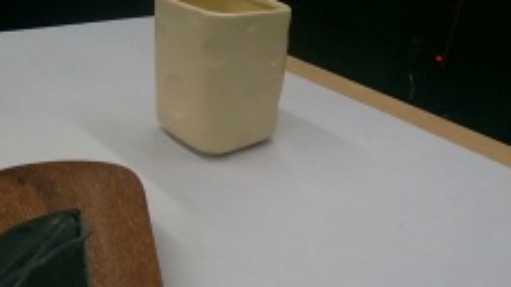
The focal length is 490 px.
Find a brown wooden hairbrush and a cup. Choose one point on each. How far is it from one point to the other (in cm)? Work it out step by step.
Brown wooden hairbrush: at (32, 189), depth ≈ 23.5 cm
Cup: at (223, 25), depth ≈ 32.3 cm
Difference across the image ≈ 13.7 cm
Depth difference = 32.3 − 23.5 = 8.8 cm
Distance = √(difference across the image² + depth difference²) = √(13.7² + 8.8²) = 16.3 cm
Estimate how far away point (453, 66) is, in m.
1.893
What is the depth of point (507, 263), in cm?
31.1
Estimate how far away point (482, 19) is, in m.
1.722
